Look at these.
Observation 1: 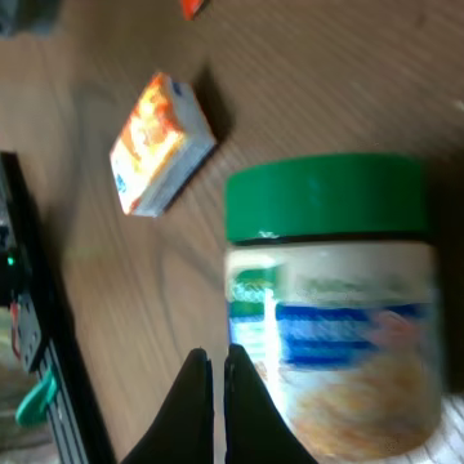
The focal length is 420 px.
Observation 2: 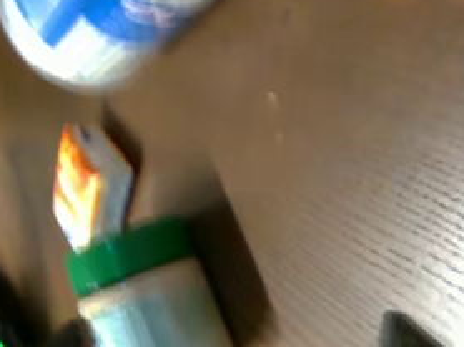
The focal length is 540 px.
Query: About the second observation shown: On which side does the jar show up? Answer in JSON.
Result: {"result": "left"}
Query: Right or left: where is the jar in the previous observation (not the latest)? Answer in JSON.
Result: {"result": "right"}
